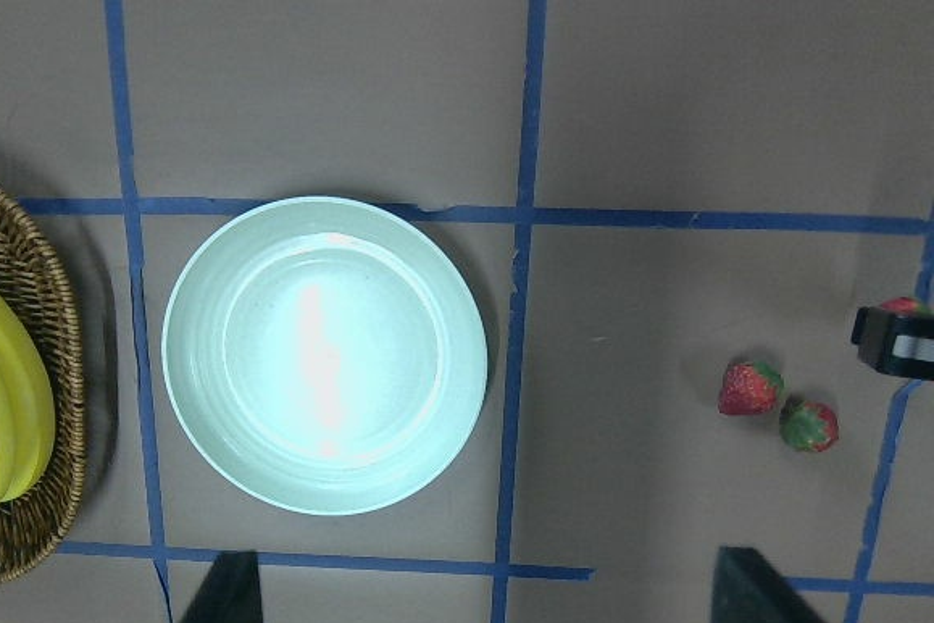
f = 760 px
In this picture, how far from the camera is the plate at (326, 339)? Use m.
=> That's 0.468 meters.
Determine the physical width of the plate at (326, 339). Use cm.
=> That'd be about 19.7 centimeters.
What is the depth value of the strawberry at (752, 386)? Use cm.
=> The strawberry at (752, 386) sits about 44.1 centimeters away.
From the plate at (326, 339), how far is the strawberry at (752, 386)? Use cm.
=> roughly 25.6 centimeters
